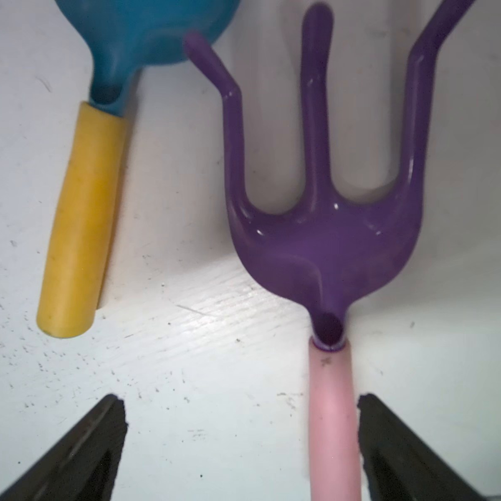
**Tell me whether the pink handle at (334, 458) needs to go down or up in the image to reach the yellow handle at (87, 202).
(A) down
(B) up**
B

**In terms of the image's left and right, which way does the pink handle at (334, 458) go to reach the yellow handle at (87, 202)?
(A) right
(B) left**
B

